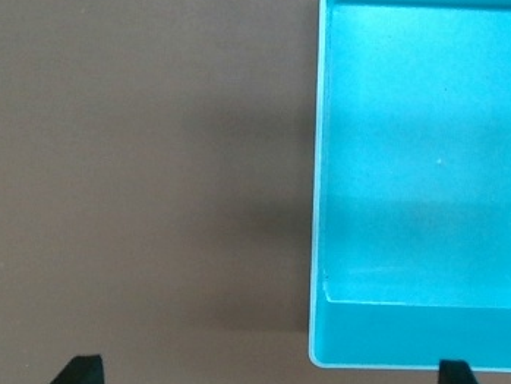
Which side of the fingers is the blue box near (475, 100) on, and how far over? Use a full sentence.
The off-center distance of the blue box from the gripper centerline is 163 mm to the right.
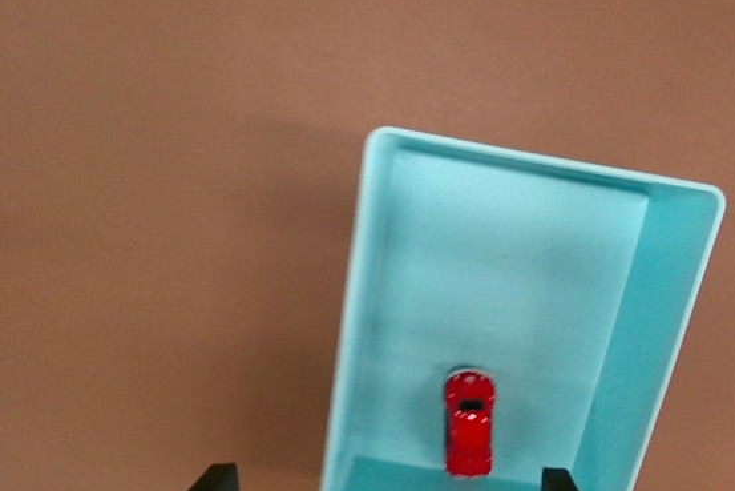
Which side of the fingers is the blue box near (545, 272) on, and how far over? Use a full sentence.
The off-center distance of the blue box from the gripper centerline is 115 mm to the right.
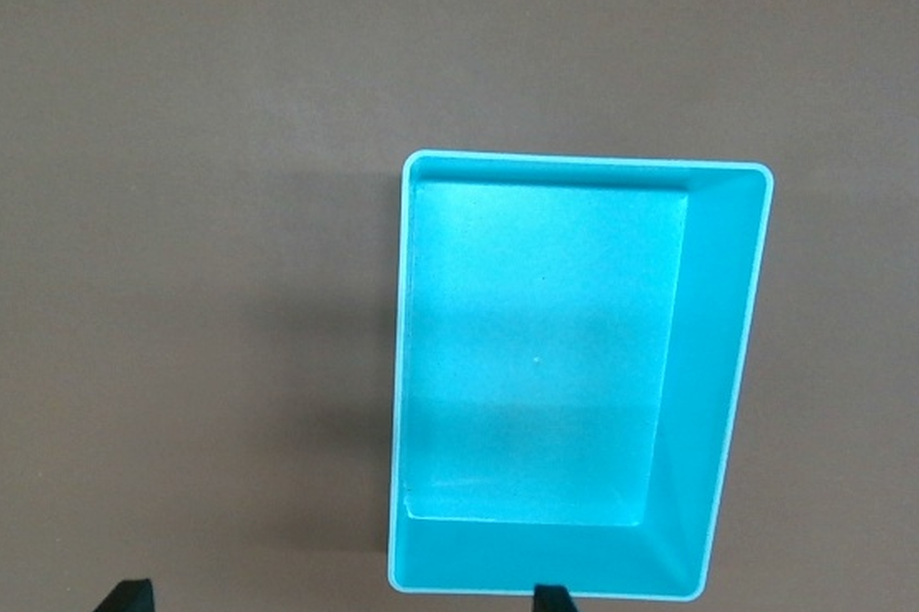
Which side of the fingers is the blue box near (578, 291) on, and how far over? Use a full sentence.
The off-center distance of the blue box from the gripper centerline is 166 mm to the right.
